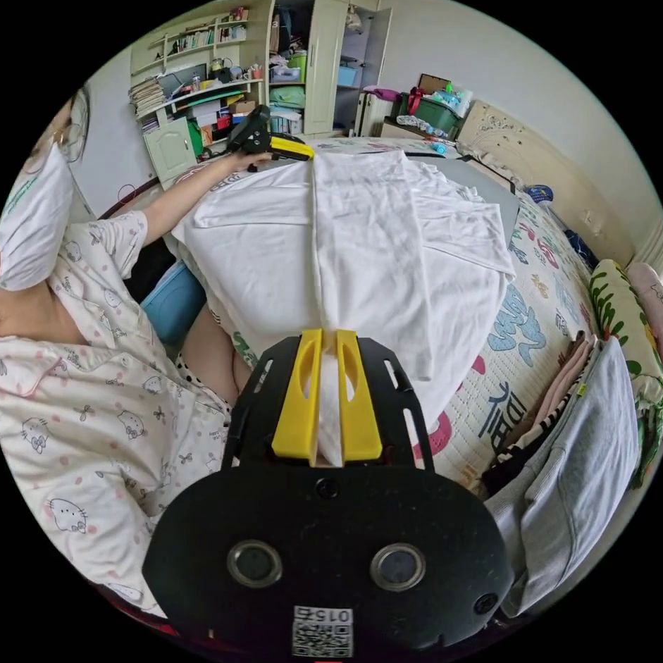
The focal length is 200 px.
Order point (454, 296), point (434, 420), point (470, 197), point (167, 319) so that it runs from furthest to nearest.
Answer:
point (167, 319), point (470, 197), point (454, 296), point (434, 420)

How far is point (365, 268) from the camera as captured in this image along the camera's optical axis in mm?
288

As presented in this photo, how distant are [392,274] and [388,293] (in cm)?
3.8

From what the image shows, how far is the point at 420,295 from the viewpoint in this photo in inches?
10.90

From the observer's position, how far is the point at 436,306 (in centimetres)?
27.1

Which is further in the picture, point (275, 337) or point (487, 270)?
point (487, 270)

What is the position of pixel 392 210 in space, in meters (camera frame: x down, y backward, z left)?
(-0.254, -0.365, -0.128)

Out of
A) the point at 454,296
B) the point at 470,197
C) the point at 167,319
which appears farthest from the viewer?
the point at 167,319

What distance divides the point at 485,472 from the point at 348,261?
1.229 feet

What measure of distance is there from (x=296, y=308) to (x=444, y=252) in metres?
0.29

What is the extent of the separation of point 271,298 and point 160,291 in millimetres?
673

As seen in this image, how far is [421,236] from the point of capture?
338 millimetres

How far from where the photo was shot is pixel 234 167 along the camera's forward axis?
18.37 inches

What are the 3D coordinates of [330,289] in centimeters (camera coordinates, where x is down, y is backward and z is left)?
(-5.4, -25.5, 0.1)

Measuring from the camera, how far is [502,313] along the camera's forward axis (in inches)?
12.30

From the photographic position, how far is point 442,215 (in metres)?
0.39

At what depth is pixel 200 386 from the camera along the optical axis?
0.50 meters

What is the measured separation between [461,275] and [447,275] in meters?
0.03

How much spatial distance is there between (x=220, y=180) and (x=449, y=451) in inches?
32.50

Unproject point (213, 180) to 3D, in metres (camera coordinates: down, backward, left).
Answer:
(-0.455, -0.437, 0.351)

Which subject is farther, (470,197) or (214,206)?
(470,197)

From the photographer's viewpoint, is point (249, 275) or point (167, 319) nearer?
point (249, 275)

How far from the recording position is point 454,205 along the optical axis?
1.425 feet
